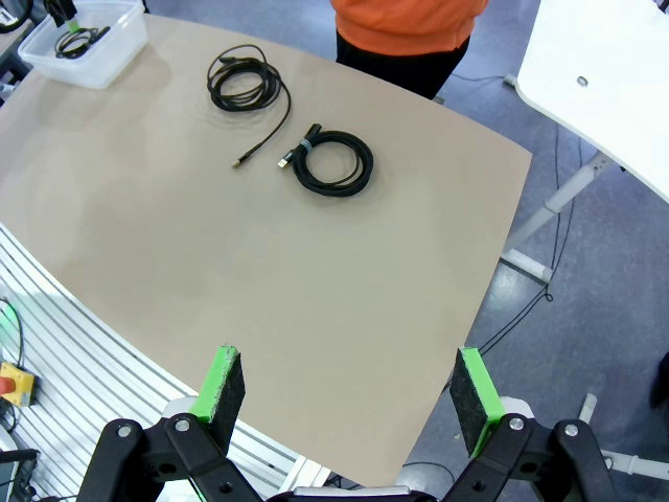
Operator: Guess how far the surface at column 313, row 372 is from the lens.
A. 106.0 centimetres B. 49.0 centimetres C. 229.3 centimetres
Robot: B.
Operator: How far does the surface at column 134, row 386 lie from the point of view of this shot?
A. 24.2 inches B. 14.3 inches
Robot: A.
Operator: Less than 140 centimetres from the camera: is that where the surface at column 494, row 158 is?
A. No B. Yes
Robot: B.
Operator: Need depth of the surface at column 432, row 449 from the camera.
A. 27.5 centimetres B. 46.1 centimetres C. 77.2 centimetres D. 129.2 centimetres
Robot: D.
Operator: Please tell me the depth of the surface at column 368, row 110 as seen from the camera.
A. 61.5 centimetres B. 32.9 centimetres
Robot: A.
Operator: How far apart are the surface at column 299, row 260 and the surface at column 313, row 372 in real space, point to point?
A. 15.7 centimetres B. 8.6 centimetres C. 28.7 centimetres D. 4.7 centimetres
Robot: A.
